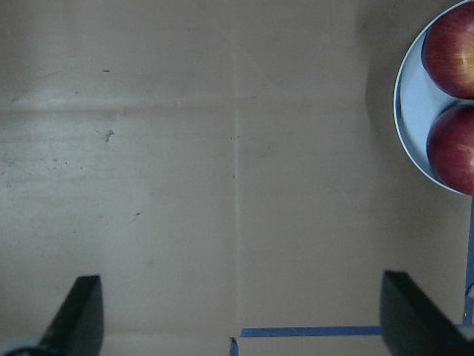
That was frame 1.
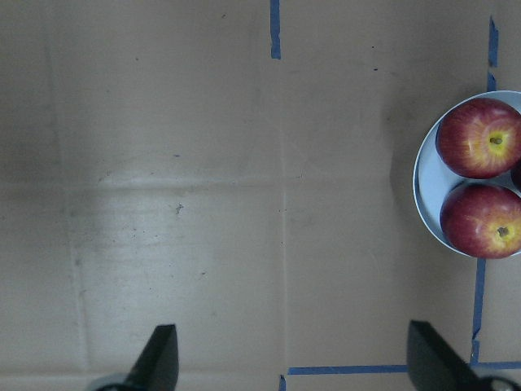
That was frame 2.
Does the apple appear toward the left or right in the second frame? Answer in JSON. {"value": "right"}
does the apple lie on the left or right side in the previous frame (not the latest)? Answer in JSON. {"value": "right"}
